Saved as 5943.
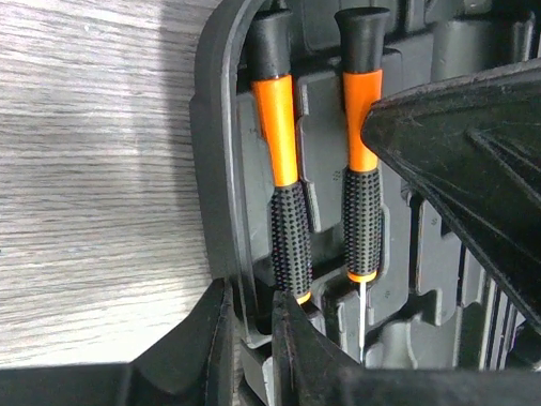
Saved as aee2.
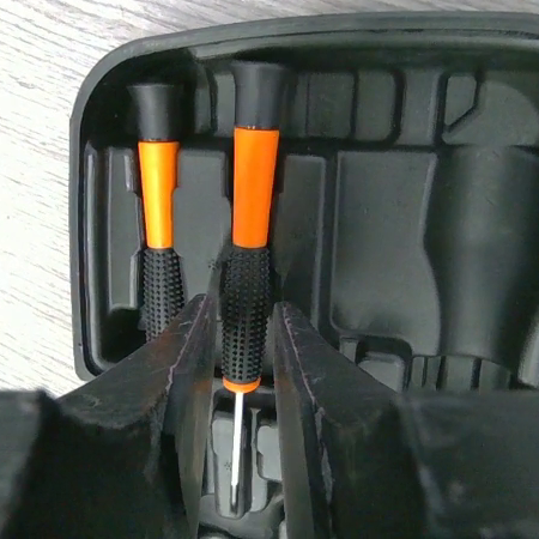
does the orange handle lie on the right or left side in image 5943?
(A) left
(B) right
(B)
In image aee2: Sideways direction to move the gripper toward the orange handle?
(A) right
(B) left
(B)
